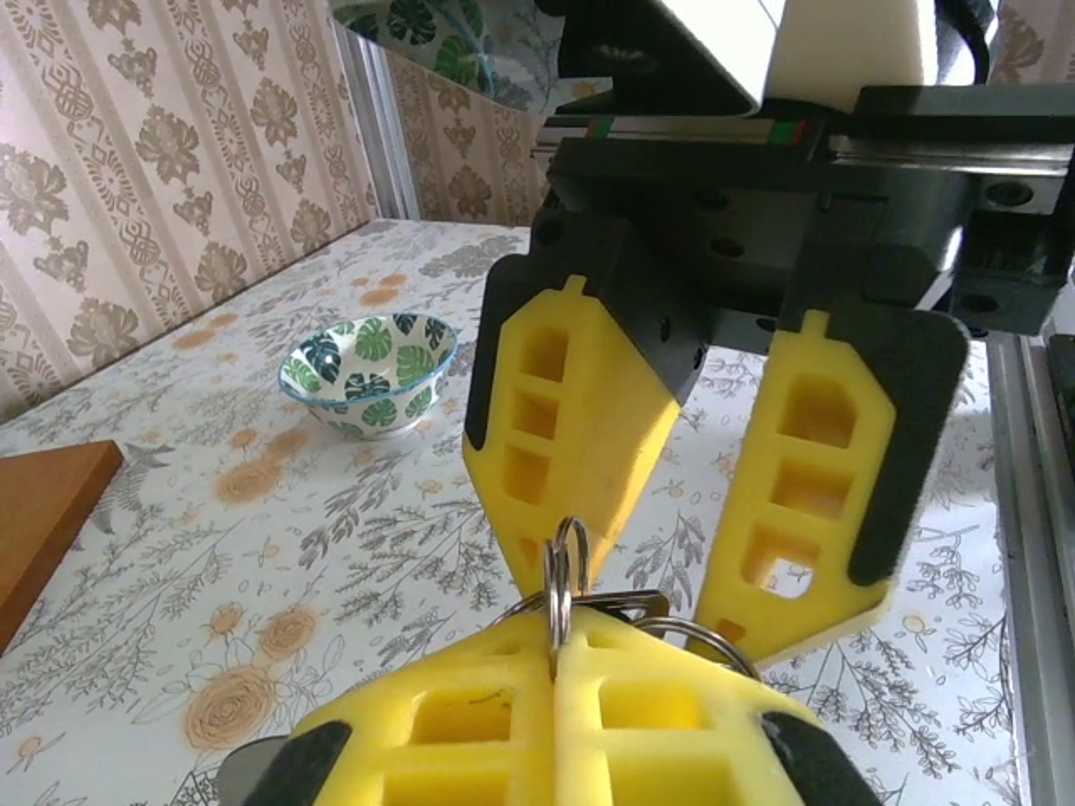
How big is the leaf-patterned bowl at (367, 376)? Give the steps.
Physical span ≈ 11.5 cm
Opposite edges: (279, 375), (444, 375)
Apparent span = 444 − 279 = 165 px
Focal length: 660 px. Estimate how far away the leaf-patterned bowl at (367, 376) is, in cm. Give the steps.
Depth = focal length × physical span / apparent span = 660 × 11.5 / 165 = 46.0 cm
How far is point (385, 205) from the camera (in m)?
0.912
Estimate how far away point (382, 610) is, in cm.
33.4
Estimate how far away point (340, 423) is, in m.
0.431
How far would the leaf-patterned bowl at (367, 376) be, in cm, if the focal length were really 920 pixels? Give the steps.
Depth = focal length × physical span / apparent span = 920 × 11.5 / 165 = 64.1 cm
